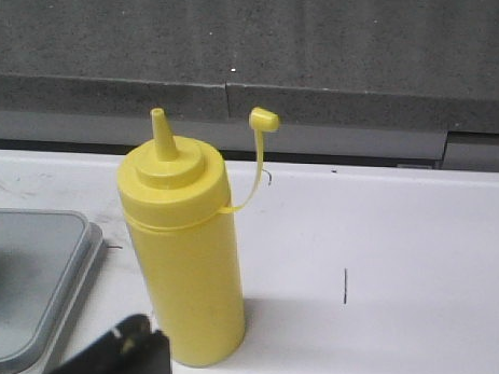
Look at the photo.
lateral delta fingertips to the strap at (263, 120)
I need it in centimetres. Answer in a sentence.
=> Centering the tool tip on the strap at (263, 120) calls for a sideways translation of 3.4 centimetres left.
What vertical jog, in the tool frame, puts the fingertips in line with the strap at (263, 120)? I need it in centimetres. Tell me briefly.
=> Go 2.0 centimetres up.
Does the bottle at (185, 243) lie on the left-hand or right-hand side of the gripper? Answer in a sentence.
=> The lateral correction needed for the bottle at (185, 243) is to the left.
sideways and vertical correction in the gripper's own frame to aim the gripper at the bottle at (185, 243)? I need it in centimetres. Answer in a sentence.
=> It's 8.5 centimetres left and 5.7 centimetres down in the gripper's frame.
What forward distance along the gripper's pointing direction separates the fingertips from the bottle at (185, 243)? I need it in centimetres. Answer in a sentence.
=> Depth-wise, along the approach, the bottle at (185, 243) lies in front of the fingers by 17.8 centimetres.
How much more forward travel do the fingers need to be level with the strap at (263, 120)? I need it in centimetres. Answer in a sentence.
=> Moving straight along its axis, the tool tip reaches the level of the strap at (263, 120) after 14.8 centimetres.
